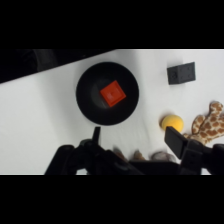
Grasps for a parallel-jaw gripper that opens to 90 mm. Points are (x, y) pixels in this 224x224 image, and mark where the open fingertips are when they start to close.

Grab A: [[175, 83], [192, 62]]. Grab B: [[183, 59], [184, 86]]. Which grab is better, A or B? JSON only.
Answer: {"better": "B", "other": "finger_hits_object"}

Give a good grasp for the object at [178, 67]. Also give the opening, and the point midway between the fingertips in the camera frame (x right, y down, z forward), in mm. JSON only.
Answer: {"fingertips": [[178, 86], [181, 61]], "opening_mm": 78, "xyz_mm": [220, -128, 394]}

